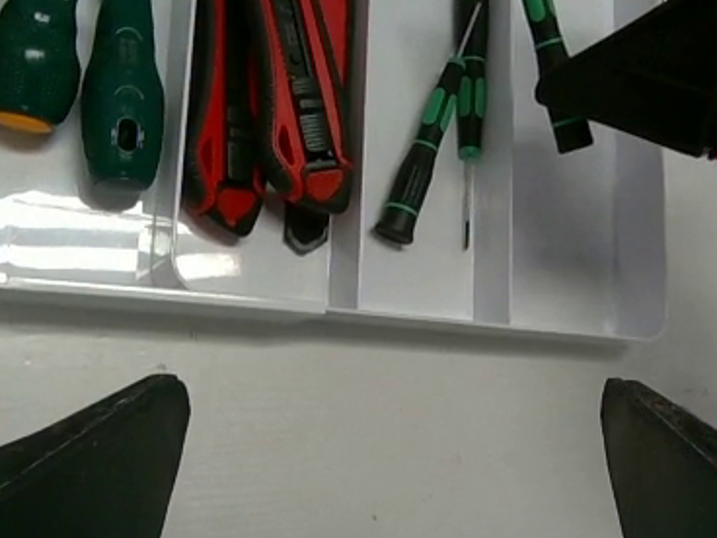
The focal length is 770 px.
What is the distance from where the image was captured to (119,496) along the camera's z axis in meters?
0.12

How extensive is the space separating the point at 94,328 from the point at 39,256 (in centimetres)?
3.5

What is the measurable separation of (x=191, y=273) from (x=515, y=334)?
16.5 cm

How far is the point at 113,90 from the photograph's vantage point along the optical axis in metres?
0.30

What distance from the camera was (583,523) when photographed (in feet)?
1.32

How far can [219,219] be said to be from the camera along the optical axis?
32.2 cm

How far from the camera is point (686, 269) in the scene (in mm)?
466

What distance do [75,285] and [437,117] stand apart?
0.19m

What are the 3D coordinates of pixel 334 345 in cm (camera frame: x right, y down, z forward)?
(-1.1, 3.6, 35.6)

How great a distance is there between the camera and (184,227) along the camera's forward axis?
0.33m

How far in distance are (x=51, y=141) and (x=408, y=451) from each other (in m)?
0.21

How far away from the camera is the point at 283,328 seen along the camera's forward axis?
0.35m

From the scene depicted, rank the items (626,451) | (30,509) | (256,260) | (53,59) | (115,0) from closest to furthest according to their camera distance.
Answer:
(30,509) → (626,451) → (53,59) → (115,0) → (256,260)

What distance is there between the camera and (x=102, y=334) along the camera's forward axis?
31.5cm

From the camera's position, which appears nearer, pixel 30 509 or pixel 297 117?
pixel 30 509

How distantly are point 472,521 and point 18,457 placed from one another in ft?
1.00

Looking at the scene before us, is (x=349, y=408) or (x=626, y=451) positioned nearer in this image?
(x=626, y=451)

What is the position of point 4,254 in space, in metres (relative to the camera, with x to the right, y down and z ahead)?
(-0.134, -0.005, 0.303)

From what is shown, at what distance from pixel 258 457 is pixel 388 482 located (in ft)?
0.21

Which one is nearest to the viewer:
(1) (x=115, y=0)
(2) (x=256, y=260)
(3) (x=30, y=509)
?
(3) (x=30, y=509)

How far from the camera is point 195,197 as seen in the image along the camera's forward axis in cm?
31.8

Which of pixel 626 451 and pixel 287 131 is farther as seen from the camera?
pixel 287 131

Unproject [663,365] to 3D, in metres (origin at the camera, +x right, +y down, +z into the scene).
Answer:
(0.183, 0.058, 0.444)
